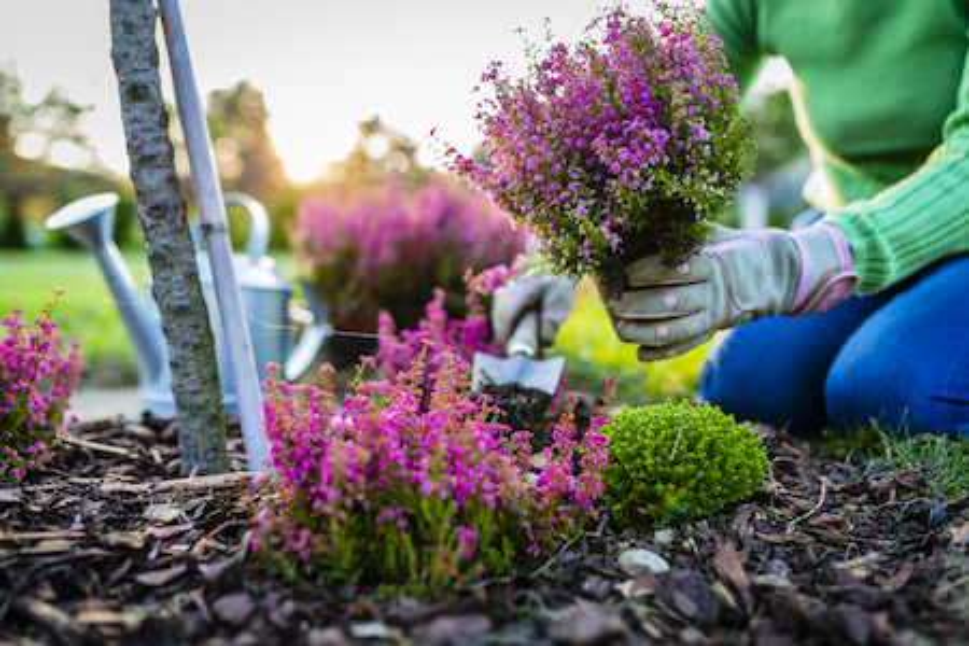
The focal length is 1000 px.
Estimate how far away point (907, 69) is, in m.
0.953
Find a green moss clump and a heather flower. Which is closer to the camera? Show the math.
Green moss clump: at (679, 464), depth: about 73.1 cm
Heather flower: at (416, 483), depth: about 62.1 cm
Compare the depths: 62.1 < 73.1
Answer: heather flower
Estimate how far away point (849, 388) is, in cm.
95.6
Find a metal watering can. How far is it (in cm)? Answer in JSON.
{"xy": [250, 287], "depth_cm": 109.3}
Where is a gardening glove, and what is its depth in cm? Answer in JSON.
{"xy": [731, 287], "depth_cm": 77.6}
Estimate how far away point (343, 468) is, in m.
0.595
